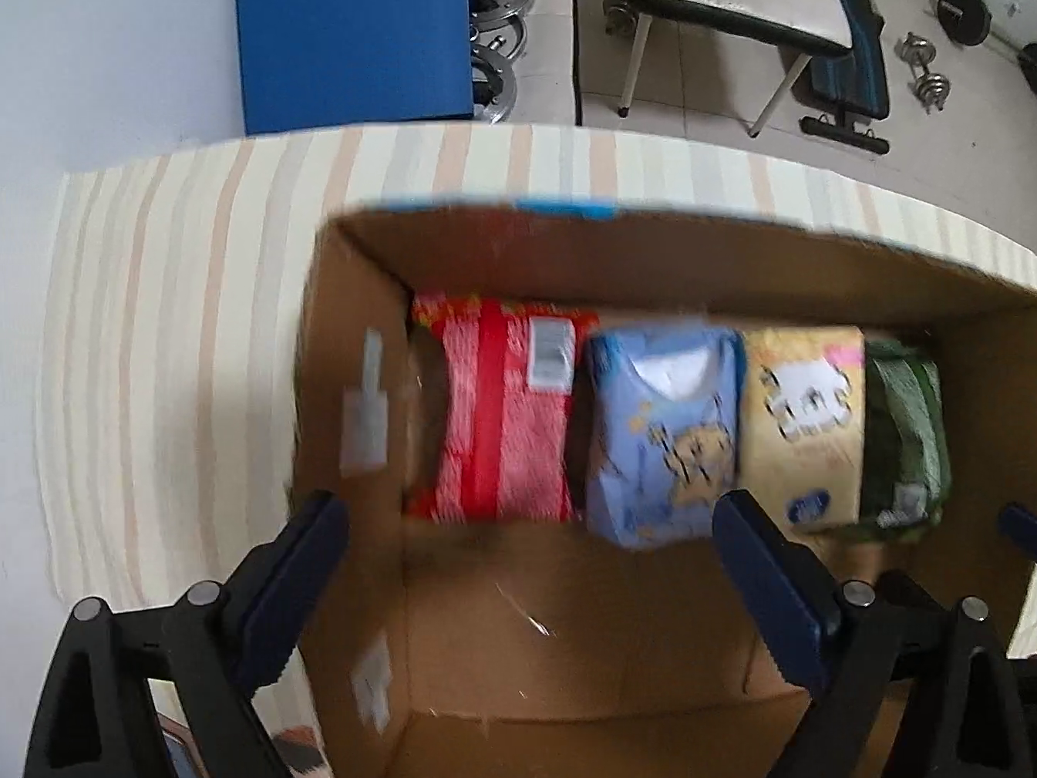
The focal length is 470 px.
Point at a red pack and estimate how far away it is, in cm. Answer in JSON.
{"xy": [513, 357], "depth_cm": 19.4}
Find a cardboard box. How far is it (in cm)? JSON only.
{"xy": [569, 681], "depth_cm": 21.8}
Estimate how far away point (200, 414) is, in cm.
23.5
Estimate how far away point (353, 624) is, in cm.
15.8
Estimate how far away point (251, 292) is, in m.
0.237
